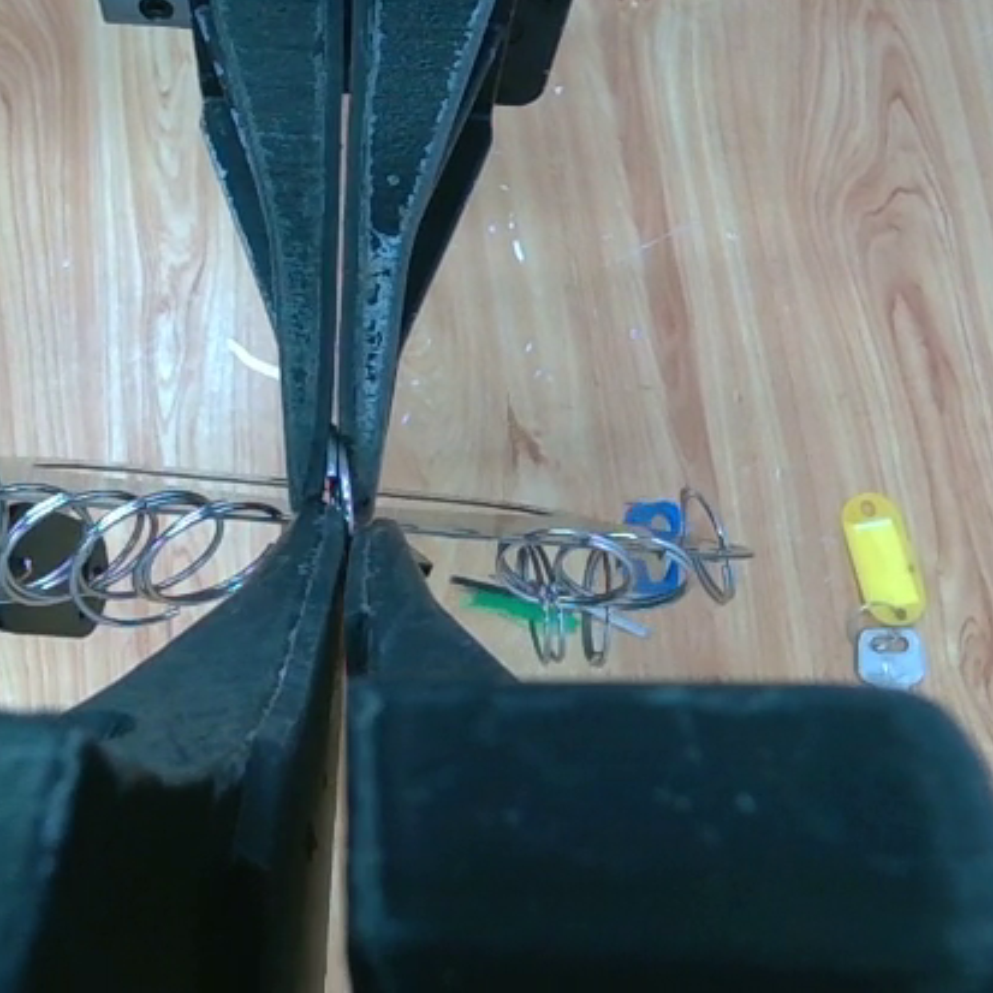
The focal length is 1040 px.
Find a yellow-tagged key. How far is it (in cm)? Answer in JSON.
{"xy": [871, 522], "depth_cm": 37.9}
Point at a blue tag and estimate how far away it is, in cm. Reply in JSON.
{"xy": [652, 513], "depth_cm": 38.1}
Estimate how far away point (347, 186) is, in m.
0.134
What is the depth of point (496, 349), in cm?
39.2
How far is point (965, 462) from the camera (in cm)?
38.8
